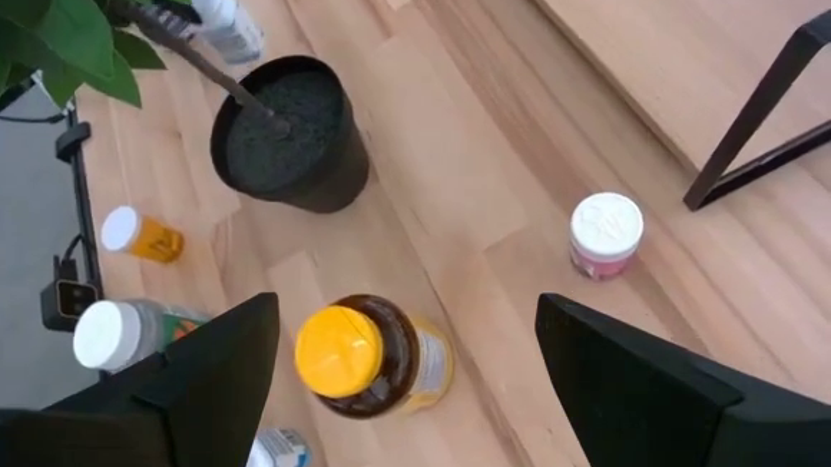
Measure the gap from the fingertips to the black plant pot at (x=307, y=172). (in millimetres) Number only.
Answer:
244
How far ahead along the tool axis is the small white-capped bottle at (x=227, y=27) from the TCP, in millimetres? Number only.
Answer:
397
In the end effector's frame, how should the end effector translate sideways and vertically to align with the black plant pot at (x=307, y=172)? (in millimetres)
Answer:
left: 56, down: 25
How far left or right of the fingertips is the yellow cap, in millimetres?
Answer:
left: 27
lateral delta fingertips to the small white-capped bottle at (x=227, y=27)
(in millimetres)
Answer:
left: 151
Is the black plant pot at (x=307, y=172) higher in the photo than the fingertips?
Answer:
yes
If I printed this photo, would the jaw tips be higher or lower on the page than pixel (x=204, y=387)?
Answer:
higher
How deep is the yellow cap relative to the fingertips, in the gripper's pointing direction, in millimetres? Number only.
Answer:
114
